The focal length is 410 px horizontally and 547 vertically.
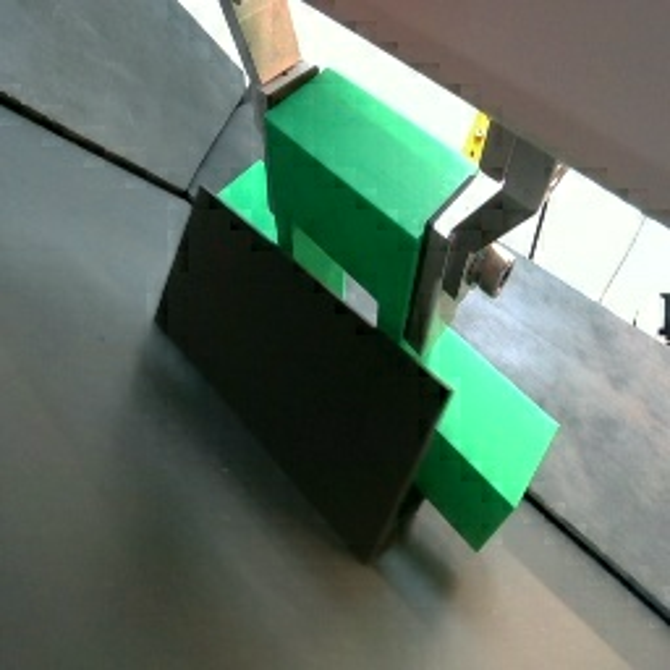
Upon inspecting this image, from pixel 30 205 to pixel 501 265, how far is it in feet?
0.705

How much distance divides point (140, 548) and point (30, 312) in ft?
0.263

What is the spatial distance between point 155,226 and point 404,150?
220 millimetres

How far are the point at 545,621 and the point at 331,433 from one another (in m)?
0.116

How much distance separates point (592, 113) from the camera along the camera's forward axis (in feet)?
0.255

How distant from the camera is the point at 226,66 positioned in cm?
59.8

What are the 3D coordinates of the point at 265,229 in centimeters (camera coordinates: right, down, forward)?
(-2.8, -3.8, 18.9)

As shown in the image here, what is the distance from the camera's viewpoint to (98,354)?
5.20 inches

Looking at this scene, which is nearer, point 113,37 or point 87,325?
point 87,325

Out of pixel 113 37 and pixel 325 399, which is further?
pixel 113 37

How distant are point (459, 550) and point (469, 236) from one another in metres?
0.102

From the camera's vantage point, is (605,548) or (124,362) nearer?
(124,362)

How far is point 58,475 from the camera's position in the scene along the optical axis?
8.8 cm

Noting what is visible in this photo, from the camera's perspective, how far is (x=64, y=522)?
3.15 inches

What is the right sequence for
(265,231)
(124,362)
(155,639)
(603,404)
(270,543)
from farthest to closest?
(603,404) > (265,231) > (124,362) > (270,543) > (155,639)

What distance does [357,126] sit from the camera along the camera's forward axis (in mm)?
175

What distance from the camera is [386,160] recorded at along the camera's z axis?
165 millimetres

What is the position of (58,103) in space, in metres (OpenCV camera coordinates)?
(-0.242, -0.159, 0.365)

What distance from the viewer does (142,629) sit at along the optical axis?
0.238ft

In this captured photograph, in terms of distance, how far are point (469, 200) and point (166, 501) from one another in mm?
114

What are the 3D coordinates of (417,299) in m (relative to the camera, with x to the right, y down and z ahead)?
(0.035, -0.011, 0.159)

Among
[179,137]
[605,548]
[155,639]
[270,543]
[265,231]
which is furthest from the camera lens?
[179,137]

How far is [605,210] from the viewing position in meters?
0.954
